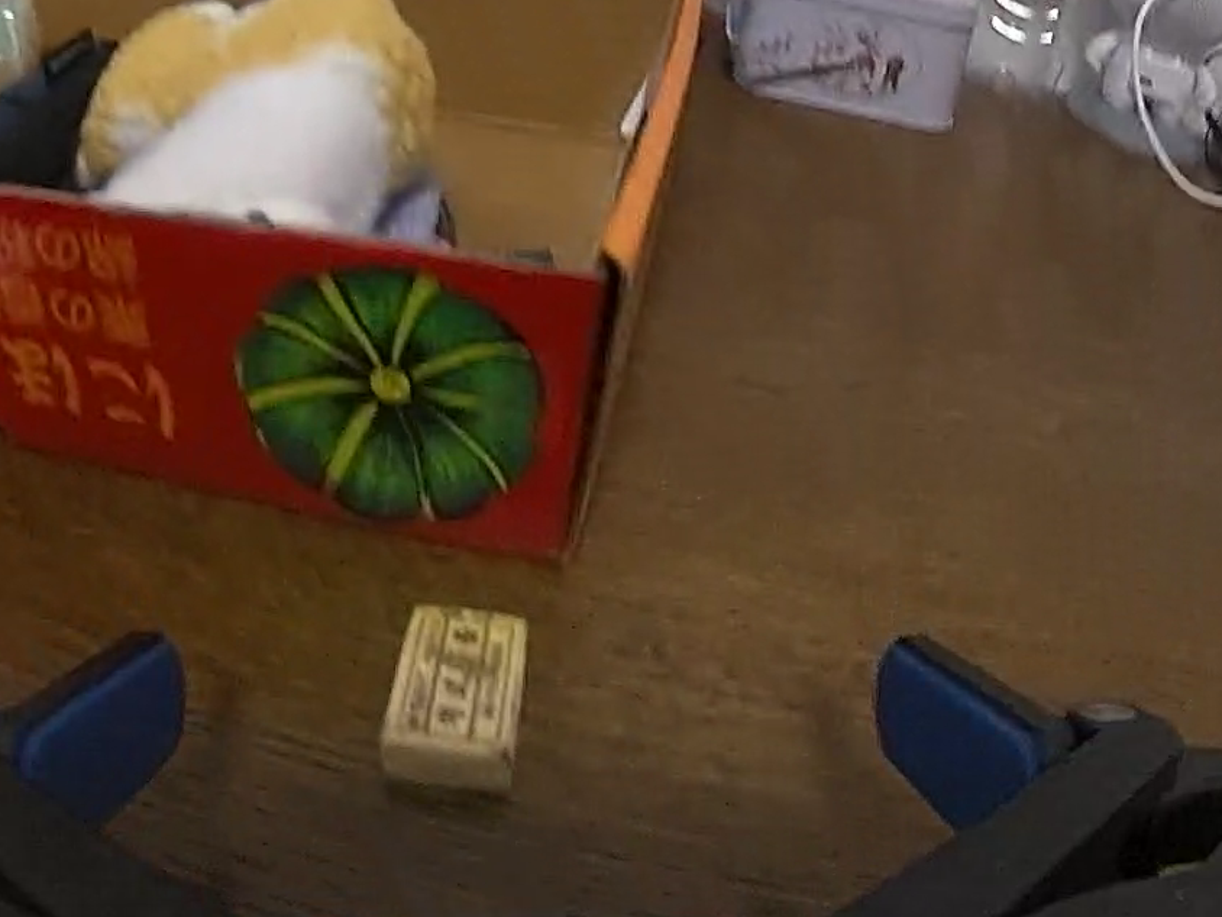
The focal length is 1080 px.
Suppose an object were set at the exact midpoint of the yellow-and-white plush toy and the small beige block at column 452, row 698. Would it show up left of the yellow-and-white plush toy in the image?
no
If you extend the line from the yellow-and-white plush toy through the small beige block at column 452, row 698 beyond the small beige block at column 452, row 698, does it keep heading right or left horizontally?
right
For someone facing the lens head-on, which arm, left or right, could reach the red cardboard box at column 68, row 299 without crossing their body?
right
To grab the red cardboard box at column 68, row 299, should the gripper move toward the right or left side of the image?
left
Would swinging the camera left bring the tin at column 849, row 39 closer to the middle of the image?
no
